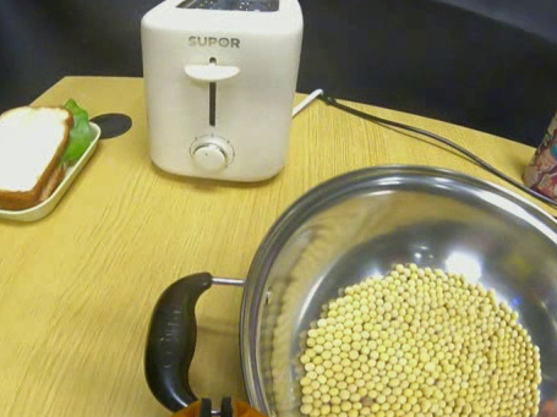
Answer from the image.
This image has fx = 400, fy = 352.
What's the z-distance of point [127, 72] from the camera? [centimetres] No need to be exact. 55 centimetres
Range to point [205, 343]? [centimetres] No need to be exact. 22 centimetres
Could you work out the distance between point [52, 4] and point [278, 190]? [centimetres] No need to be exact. 49 centimetres
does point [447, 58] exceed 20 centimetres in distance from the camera Yes
